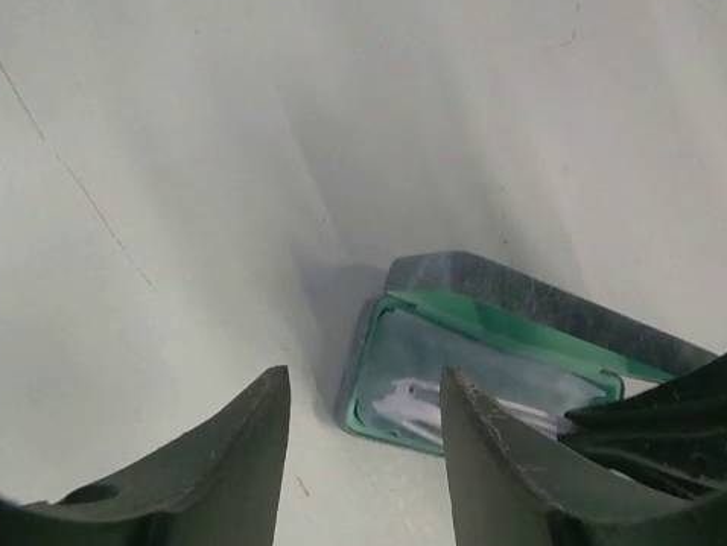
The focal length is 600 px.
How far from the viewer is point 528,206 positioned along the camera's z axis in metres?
0.336

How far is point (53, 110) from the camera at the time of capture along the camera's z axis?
246 millimetres

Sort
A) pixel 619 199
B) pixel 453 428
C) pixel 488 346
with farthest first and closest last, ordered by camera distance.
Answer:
pixel 619 199, pixel 488 346, pixel 453 428

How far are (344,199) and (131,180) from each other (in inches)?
3.82

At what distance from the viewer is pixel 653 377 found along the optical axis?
262 mm

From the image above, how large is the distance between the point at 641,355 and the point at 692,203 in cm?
19.0

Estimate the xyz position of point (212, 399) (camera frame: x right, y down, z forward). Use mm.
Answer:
(-66, 55, 258)

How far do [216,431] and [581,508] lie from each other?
62 mm

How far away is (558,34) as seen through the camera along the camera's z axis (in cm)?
35.9

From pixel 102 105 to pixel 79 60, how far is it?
0.020 m

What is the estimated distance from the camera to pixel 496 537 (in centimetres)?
8.5

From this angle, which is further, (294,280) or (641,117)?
(641,117)

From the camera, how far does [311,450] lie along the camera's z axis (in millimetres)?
272

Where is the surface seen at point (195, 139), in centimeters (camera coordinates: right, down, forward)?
(-7.5, -5.9, 26.7)

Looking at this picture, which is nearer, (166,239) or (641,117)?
(166,239)

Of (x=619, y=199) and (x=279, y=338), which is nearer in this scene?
(x=279, y=338)

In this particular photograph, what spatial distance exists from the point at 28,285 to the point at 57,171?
4.8cm

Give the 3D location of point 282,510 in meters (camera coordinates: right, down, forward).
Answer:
(-0.037, 0.107, 0.264)

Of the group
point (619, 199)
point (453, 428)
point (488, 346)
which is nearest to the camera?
point (453, 428)

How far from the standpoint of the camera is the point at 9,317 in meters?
0.231

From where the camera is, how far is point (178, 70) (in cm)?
26.8

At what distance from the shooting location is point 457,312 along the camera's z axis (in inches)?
9.84

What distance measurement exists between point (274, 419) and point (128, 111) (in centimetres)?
18.5
